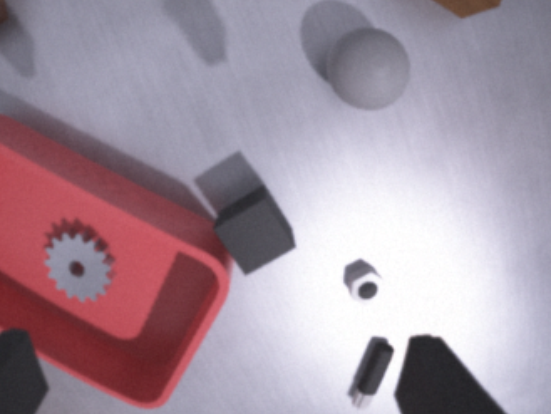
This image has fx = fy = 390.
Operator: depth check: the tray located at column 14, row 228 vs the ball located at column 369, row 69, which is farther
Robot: The tray
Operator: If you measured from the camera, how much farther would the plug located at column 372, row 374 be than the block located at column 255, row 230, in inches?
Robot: Approximately 1.9 inches
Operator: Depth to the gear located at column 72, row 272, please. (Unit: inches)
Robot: Approximately 8.1 inches
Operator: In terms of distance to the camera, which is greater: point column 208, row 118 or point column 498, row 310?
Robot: Point column 498, row 310
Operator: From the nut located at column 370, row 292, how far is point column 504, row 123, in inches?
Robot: Approximately 5.1 inches
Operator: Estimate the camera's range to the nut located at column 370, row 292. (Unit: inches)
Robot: Approximately 8.8 inches
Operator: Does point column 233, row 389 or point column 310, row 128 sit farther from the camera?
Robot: Point column 233, row 389
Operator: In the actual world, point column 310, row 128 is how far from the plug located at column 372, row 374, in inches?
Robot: Approximately 6.3 inches
